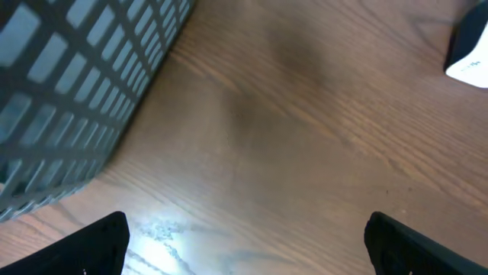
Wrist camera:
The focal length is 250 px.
Would the gripper still be short of the grey basket at pixel (84, 46) after advancing 5 centimetres in the direction it points?
Options: No | Yes
Answer: Yes
Where does the grey basket at pixel (84, 46) sit laterally compared with the fingertips?
Options: 10 centimetres right | 10 centimetres left
Answer: 10 centimetres left
